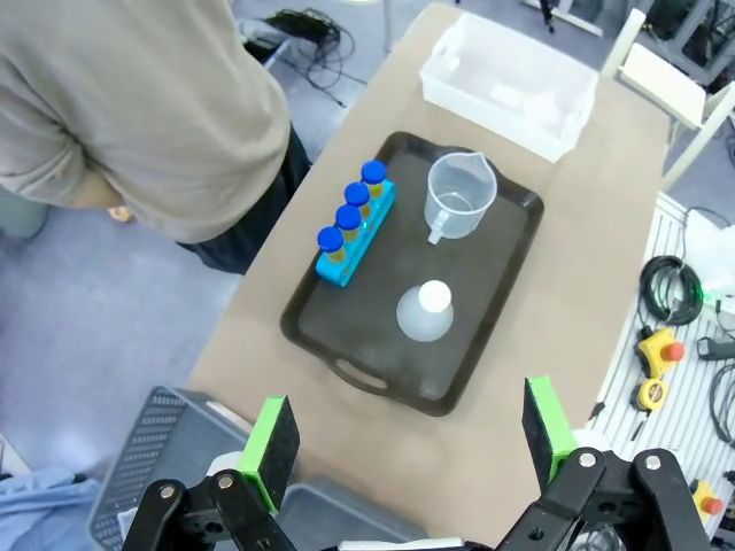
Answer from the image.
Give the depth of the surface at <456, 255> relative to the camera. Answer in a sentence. From where the picture was taken, the surface at <456, 255> is about 64.4 centimetres away.
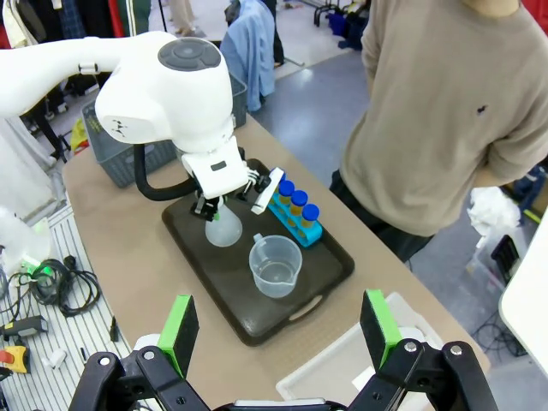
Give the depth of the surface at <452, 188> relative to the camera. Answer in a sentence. From where the picture was taken, the surface at <452, 188> is about 61.3 centimetres away.
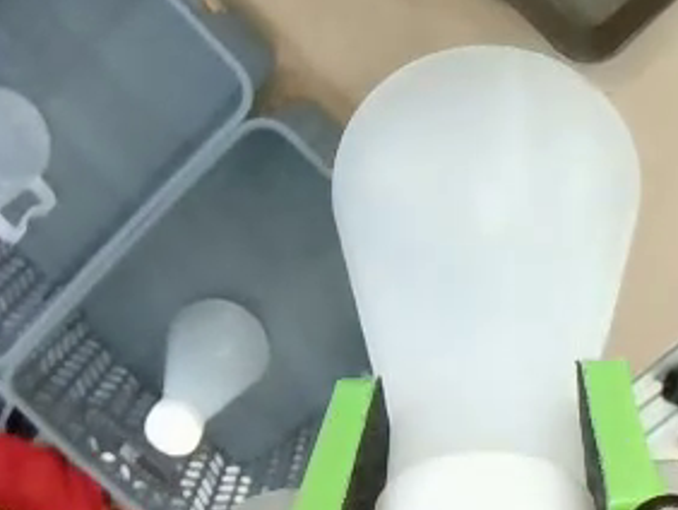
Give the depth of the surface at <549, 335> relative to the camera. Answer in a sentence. From where the picture was taken, the surface at <549, 335> is about 15.2 centimetres away.
